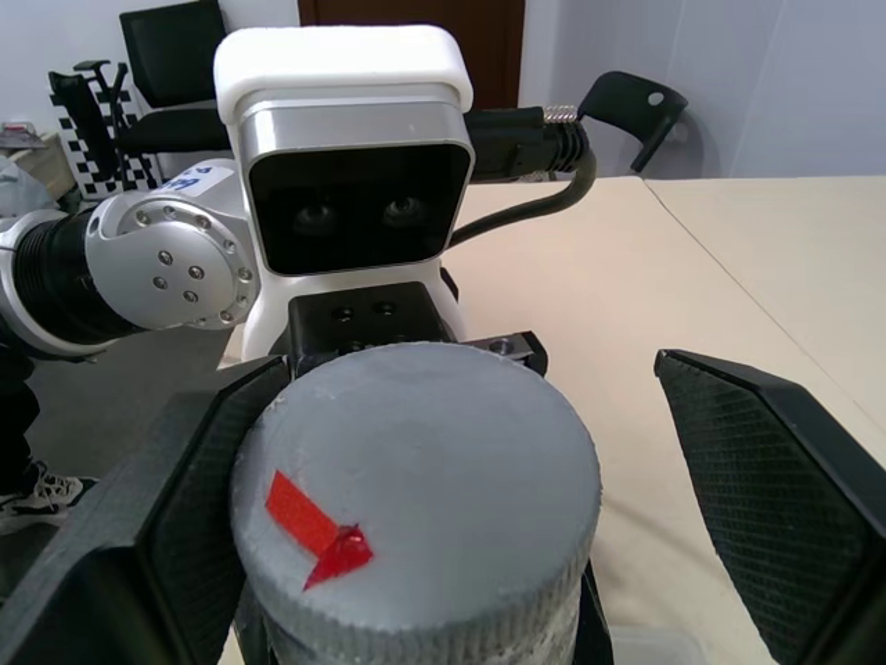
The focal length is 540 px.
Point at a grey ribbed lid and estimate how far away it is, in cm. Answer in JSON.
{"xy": [438, 446], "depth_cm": 6.7}
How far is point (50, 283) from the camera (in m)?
0.209
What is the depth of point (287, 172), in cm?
9.4
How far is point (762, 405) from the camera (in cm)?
7.2
